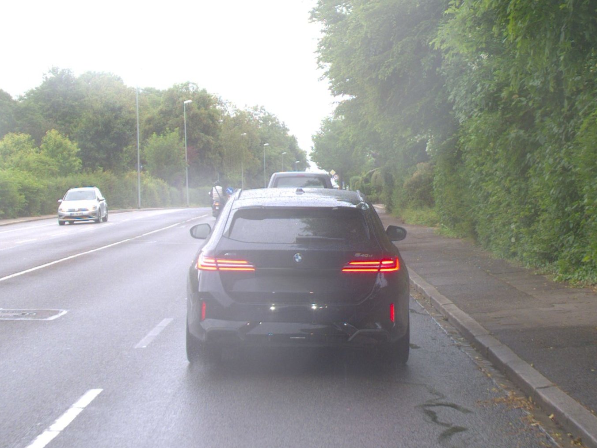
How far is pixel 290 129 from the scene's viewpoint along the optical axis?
11.7 m

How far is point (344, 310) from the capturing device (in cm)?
1169

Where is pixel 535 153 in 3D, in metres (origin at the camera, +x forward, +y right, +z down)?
(23.49, 3.68, -1.09)

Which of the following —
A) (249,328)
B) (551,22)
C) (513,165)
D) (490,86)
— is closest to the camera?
(249,328)

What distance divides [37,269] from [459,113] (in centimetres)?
971

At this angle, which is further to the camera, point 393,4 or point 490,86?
point 393,4

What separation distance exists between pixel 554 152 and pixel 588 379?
10.9 meters

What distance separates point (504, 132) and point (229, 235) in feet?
38.1

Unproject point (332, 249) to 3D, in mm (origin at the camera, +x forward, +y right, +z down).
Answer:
(11657, 258, 193)

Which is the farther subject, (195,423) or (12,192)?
(12,192)

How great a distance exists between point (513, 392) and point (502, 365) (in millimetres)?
307

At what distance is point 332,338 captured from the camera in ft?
38.2

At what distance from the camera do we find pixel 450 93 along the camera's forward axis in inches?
1191

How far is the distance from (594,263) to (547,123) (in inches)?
152

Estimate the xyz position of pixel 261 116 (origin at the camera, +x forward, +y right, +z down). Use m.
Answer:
(11.65, -0.28, -0.83)

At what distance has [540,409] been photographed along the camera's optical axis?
1051 centimetres

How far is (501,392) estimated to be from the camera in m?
11.5

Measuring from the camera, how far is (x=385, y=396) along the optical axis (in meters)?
11.6

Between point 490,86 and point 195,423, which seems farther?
point 490,86

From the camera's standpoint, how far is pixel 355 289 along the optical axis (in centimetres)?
1168

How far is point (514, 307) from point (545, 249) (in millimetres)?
5663

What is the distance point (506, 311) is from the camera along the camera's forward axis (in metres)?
17.3

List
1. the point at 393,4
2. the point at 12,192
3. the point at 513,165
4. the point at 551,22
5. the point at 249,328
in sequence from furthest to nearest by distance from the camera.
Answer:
the point at 12,192, the point at 393,4, the point at 513,165, the point at 551,22, the point at 249,328
